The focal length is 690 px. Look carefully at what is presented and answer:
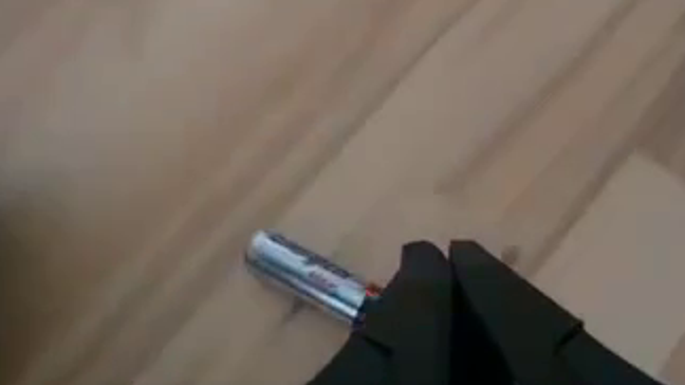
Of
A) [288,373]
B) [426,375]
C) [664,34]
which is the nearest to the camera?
[426,375]

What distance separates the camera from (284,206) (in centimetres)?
21.3

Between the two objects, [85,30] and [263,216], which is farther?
[85,30]

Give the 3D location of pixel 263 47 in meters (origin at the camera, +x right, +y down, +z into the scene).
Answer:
(-0.027, -0.049, 0.230)

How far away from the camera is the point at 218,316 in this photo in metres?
0.203

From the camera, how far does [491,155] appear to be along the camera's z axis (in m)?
0.214

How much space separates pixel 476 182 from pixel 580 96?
0.046 meters

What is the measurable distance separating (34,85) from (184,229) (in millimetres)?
74

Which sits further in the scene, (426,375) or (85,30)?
(85,30)

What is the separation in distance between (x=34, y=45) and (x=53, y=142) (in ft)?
0.125

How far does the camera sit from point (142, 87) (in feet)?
0.747

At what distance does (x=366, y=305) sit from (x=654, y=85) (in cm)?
11.8

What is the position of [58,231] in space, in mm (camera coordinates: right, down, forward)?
(-87, 12, 214)

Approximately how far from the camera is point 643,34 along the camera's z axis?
0.224 m

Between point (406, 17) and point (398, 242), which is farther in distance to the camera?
point (406, 17)

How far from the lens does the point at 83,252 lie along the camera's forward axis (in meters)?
0.211

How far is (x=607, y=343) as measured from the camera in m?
0.195

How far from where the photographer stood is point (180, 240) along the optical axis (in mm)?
211

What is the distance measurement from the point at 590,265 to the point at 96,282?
148 millimetres

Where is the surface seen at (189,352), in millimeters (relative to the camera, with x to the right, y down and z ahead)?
(-44, 46, 201)

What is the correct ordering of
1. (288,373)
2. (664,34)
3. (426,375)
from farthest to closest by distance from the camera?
1. (664,34)
2. (288,373)
3. (426,375)

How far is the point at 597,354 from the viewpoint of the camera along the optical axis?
6.9cm
